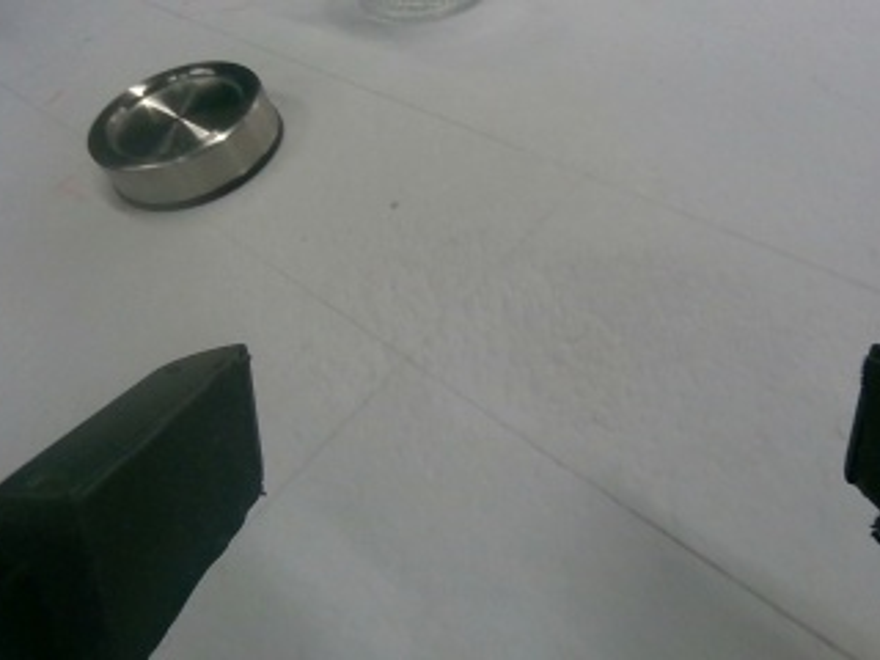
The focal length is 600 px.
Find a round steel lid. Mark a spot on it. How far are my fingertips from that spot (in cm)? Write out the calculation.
Where the fingertips would meet: at (544, 364), depth ≈ 11.2 cm
Round steel lid: at (188, 133), depth ≈ 23.2 cm
Ahead = object depth − fingertip depth = 23.2 − 11.2 = 12.0 cm
Right of the fingertips ≈ -12.9 cm
Down from the fingertips ≈ -8.3 cm
Straight-line distance = √(ahead² + right² + down²) = √(12.0² + (-12.9)² + (-8.3)²) = 19.5 cm
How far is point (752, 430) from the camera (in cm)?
15.2
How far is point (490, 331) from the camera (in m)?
0.180
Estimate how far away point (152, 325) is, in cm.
20.0
